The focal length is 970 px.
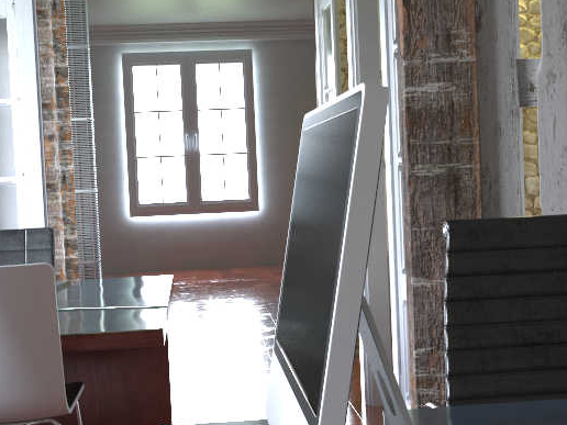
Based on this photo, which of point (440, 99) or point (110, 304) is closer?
point (440, 99)

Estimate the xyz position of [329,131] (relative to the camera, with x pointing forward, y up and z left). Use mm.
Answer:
(1069, 89, -50)

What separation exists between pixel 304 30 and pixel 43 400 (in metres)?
9.67

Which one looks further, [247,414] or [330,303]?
[247,414]

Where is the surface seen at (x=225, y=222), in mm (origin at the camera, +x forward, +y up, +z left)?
(12080, -123, 715)

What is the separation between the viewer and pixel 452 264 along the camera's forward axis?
2043 millimetres

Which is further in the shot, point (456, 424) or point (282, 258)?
point (282, 258)

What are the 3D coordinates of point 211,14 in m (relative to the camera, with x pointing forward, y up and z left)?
(11.26, 2.28, 0.83)

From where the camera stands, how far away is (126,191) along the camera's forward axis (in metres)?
12.0

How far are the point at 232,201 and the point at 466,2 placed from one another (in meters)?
9.70

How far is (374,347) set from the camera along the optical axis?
1092 mm

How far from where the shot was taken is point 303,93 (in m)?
12.1

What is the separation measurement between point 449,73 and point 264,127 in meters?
9.80

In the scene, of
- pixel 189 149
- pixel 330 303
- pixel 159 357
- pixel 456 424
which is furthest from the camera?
pixel 189 149

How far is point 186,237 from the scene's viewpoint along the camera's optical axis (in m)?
12.0

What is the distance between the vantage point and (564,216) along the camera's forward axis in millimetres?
2083

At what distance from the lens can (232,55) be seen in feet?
39.0

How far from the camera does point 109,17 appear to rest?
1111cm

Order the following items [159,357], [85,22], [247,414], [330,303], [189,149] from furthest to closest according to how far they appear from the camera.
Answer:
1. [189,149]
2. [85,22]
3. [247,414]
4. [159,357]
5. [330,303]

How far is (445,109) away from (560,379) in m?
0.71

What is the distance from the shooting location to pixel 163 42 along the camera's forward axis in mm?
11887

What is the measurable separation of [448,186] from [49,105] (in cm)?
353

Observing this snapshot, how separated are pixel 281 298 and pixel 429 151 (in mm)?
1101
